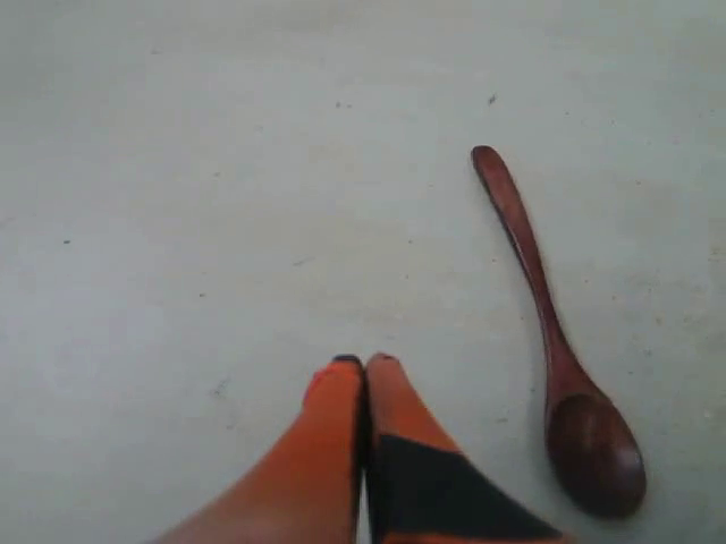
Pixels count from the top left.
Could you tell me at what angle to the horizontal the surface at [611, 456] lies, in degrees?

12 degrees

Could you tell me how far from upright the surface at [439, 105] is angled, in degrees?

90 degrees

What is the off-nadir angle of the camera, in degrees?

17 degrees

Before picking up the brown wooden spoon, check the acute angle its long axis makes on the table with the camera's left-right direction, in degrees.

71 degrees

